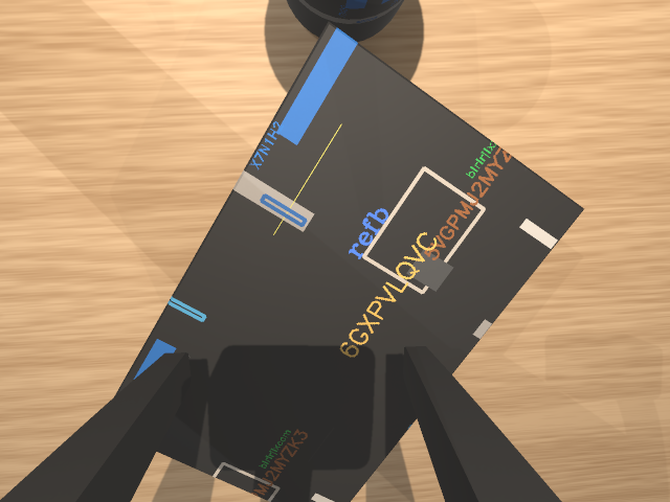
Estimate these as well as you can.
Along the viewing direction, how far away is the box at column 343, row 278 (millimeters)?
151

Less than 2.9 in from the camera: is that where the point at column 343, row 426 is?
No.

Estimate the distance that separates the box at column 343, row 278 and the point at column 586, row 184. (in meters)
0.185

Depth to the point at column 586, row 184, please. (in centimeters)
23.9

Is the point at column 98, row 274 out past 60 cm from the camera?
No.

